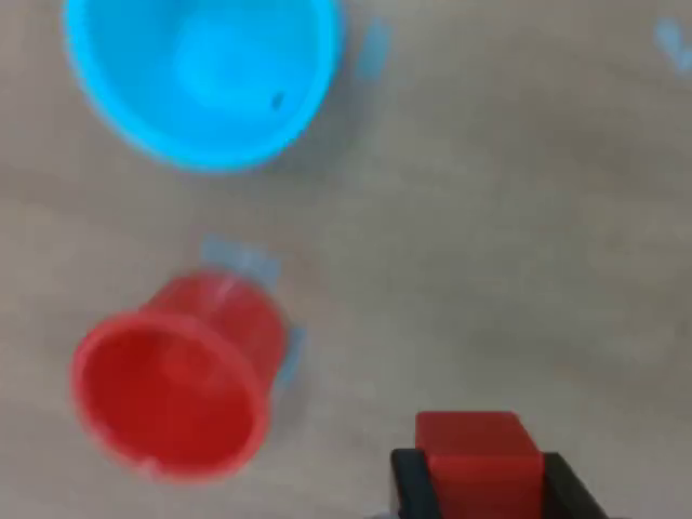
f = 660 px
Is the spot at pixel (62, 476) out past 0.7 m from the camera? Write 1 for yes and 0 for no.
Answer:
0
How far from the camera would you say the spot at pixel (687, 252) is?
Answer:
about 0.313 m
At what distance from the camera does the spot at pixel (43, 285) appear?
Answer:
about 0.382 m
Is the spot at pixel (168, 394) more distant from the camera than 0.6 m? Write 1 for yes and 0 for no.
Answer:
0
